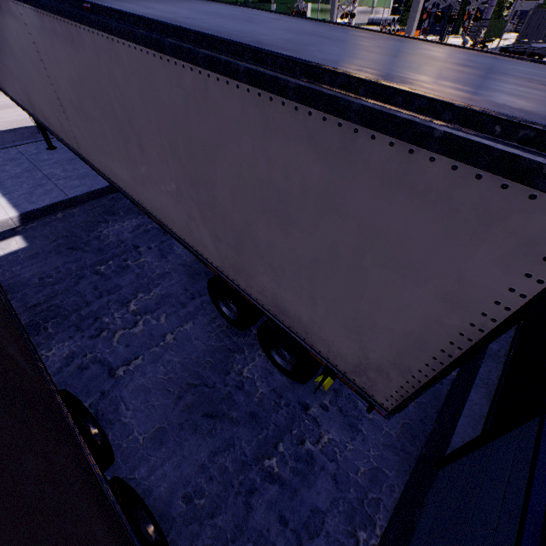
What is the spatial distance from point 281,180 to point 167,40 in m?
1.61

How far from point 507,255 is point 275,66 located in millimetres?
1856

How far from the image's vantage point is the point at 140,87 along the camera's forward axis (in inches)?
122

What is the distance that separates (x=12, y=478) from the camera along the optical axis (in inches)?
51.2

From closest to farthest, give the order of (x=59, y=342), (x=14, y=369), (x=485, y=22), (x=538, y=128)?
(x=538, y=128)
(x=14, y=369)
(x=59, y=342)
(x=485, y=22)

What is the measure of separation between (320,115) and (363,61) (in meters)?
0.63

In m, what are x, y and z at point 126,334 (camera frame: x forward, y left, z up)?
(4.77, 2.56, -1.08)

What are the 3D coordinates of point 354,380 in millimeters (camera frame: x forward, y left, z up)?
(3082, -920, -1218)

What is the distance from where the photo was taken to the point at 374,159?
5.56 feet

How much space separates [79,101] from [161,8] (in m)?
2.32

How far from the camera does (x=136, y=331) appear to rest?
15.8 feet

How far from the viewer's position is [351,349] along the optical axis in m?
2.82

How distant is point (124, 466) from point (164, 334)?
191 cm

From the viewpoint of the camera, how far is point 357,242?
2.10m

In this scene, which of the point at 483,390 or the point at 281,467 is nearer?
the point at 483,390

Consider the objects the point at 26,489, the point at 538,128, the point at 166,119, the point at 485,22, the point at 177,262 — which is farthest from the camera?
the point at 485,22

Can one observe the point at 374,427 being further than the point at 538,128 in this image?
Yes

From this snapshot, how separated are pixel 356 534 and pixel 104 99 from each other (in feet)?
21.4

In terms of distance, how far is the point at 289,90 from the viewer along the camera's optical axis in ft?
6.02

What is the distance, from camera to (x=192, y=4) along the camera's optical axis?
13.4 ft

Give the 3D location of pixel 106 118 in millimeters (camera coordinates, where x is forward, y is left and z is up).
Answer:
(4184, 2556, 2373)

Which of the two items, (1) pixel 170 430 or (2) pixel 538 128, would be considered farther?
(1) pixel 170 430

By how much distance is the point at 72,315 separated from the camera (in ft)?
16.3
